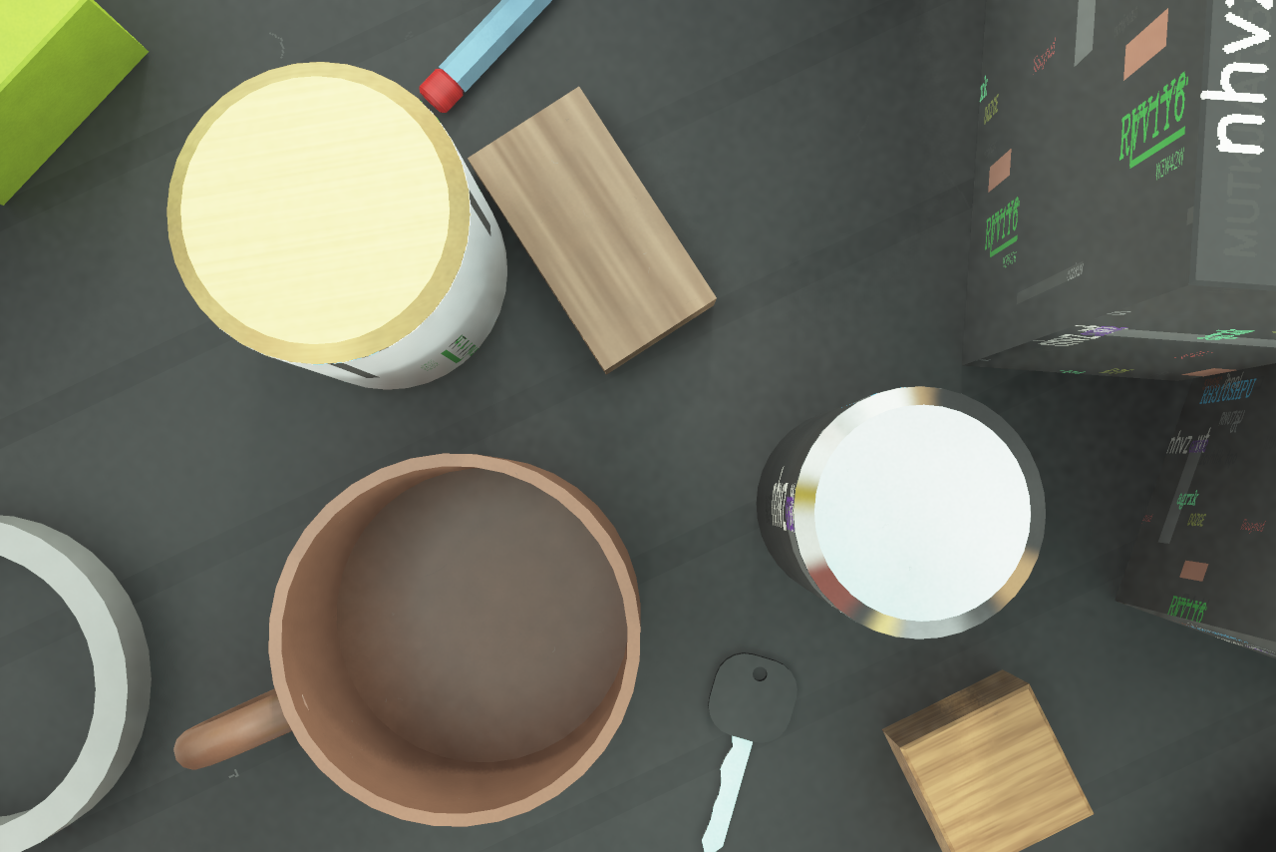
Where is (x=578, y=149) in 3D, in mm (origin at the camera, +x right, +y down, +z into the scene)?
(-16, -75, 503)

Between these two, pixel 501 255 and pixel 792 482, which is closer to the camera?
pixel 792 482

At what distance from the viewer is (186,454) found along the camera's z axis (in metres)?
0.522

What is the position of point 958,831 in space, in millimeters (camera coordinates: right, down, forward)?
(83, 105, 481)

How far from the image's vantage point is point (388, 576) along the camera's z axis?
1.694 feet

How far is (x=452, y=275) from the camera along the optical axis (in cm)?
40.4

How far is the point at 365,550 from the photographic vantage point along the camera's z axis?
517 mm

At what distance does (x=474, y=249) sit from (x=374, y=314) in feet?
0.106

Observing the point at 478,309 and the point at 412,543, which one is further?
the point at 412,543

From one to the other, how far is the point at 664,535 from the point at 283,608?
124 mm

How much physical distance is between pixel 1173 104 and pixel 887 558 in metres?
0.113

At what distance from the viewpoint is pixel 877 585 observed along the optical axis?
1.268 feet

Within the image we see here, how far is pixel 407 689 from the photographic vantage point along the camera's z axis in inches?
20.30

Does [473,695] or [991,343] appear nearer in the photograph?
[991,343]

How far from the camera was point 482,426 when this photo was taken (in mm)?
522

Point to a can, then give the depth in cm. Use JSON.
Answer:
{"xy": [336, 227], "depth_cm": 40.1}

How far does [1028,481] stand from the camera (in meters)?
0.388

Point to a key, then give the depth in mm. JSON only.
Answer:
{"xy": [747, 724], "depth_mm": 516}
